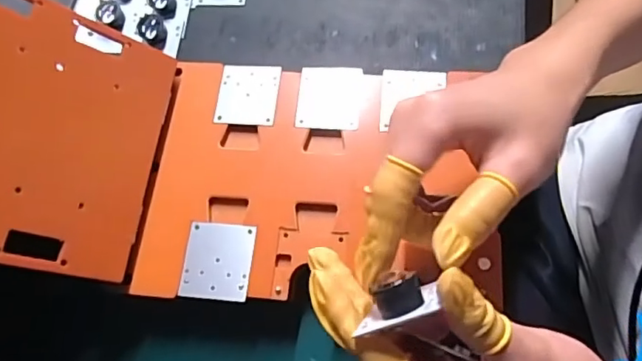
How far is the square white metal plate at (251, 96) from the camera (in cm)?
40.3
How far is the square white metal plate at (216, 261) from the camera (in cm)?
35.0
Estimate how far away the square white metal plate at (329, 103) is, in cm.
39.1
